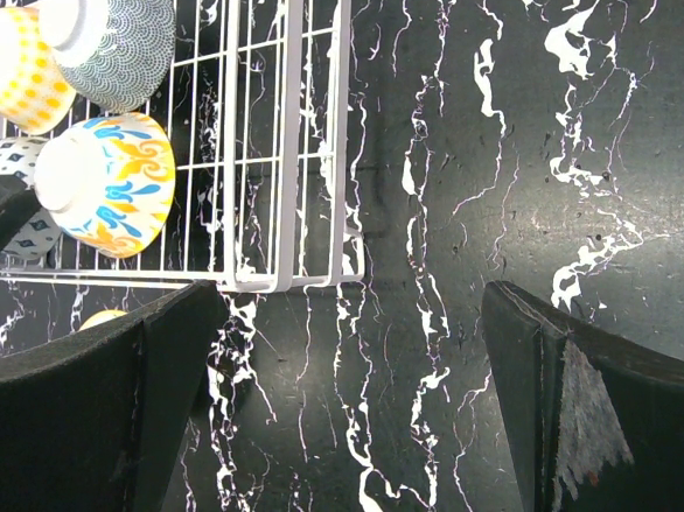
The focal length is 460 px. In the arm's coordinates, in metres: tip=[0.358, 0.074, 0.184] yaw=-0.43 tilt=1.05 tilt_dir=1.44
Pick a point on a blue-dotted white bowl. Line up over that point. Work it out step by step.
Blue-dotted white bowl: pixel (40, 232)
Where the gripper would land: (473, 285)
Gap right in the image ≈ -0.360 m
Gap up in the image ≈ 0.045 m
Image right, in the arm's axes = (cos(yaw), sin(yaw)) = (cos(-0.43), sin(-0.43)) = (0.909, -0.417)
Image up, in the arm's axes = (-sin(yaw), cos(yaw)) = (0.417, 0.909)
Move = gap right · image right + gap up · image up = -0.360 · (0.909, -0.417) + 0.045 · (0.417, 0.909) = (-0.308, 0.191) m
Goal = tip + move = (0.358, 0.074) + (-0.308, 0.191) = (0.050, 0.265) m
Length of the move = √((-0.308)² + 0.191²) = 0.362 m
Lined up before the move (within 0.02 m)? 0.362 ≥ 0.02, so no
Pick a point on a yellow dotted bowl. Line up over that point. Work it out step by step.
Yellow dotted bowl: pixel (37, 97)
Where the gripper would land: (473, 285)
Gap right in the image ≈ -0.363 m
Gap up in the image ≈ 0.165 m
Image right, in the arm's axes = (cos(yaw), sin(yaw)) = (cos(-0.43), sin(-0.43)) = (0.909, -0.417)
Image up, in the arm's axes = (-sin(yaw), cos(yaw)) = (0.417, 0.909)
Move = gap right · image right + gap up · image up = -0.363 · (0.909, -0.417) + 0.165 · (0.417, 0.909) = (-0.261, 0.301) m
Goal = tip + move = (0.358, 0.074) + (-0.261, 0.301) = (0.097, 0.375) m
Length of the move = √((-0.261)² + 0.301²) = 0.398 m
Lined up before the move (within 0.02 m)? 0.398 ≥ 0.02, so no
